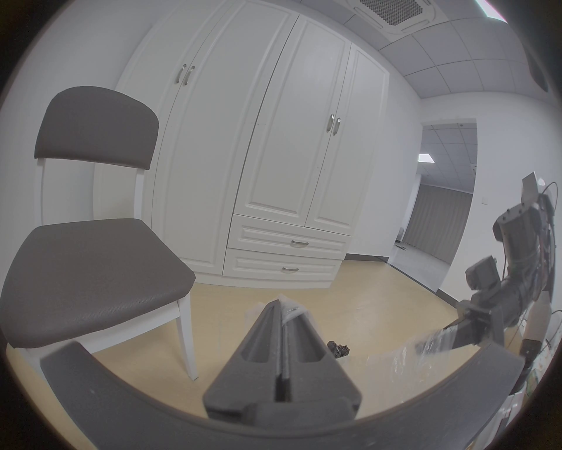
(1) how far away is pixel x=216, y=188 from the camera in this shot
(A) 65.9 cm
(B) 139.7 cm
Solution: (A) 65.9 cm
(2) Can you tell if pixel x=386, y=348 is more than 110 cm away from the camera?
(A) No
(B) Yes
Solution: (A) No
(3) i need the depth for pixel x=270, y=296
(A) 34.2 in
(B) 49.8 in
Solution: (A) 34.2 in
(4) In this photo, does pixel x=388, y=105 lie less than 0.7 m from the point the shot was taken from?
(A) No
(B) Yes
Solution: (A) No
